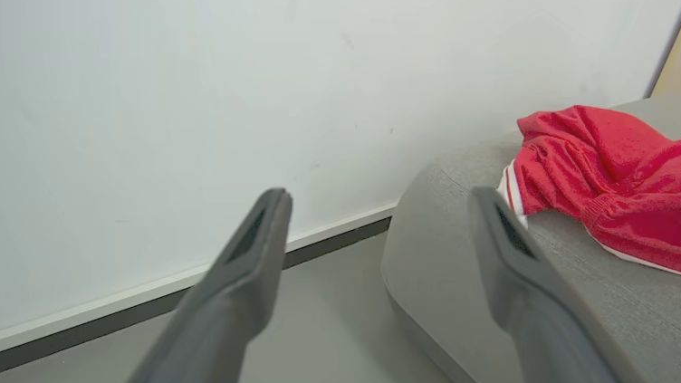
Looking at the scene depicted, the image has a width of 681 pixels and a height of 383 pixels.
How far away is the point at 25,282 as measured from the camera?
0.59 metres

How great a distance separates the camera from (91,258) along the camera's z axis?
0.63 meters

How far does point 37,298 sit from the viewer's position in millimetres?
609

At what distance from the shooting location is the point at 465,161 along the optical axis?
59.4cm

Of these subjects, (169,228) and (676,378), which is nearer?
(676,378)

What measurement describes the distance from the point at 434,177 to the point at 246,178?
298 millimetres

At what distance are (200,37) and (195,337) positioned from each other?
0.55 m

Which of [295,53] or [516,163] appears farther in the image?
[295,53]

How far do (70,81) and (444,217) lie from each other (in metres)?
0.47

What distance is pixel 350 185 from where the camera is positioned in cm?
85.7

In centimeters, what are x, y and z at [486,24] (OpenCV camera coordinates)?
(29.5, -33.4, 84.7)

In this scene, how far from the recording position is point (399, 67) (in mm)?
773

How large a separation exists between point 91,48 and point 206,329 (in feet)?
1.72

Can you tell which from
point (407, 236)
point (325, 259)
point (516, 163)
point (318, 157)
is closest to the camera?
point (516, 163)

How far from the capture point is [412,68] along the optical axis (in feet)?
2.60

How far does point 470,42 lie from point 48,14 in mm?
692

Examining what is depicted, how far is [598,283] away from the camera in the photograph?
1.432ft

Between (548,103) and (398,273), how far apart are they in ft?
2.53

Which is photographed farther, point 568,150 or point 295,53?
point 295,53

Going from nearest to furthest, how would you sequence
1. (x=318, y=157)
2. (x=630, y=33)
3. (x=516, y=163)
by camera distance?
1. (x=516, y=163)
2. (x=318, y=157)
3. (x=630, y=33)

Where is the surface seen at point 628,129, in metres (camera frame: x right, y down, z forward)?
(0.342, -0.072, 0.492)

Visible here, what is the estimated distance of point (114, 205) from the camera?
0.60 meters

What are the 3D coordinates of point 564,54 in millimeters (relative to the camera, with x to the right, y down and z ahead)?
(575, -350, 1069)
